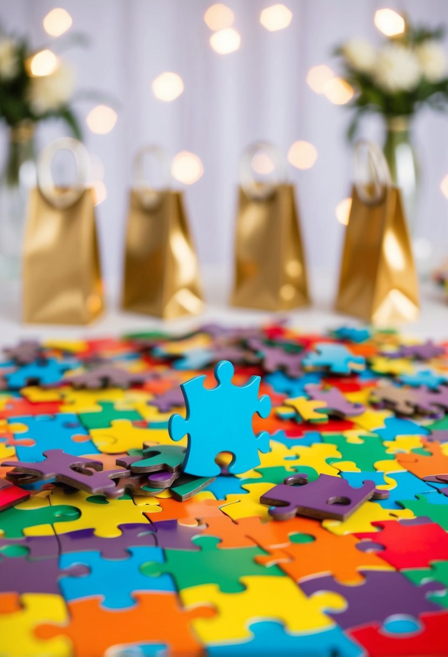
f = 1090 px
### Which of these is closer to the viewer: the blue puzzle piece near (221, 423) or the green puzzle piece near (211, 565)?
green puzzle piece

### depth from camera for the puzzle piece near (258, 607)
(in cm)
28.7

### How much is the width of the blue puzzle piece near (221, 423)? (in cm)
3.7

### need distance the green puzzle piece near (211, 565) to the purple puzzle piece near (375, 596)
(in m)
0.047

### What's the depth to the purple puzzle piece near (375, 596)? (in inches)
11.5

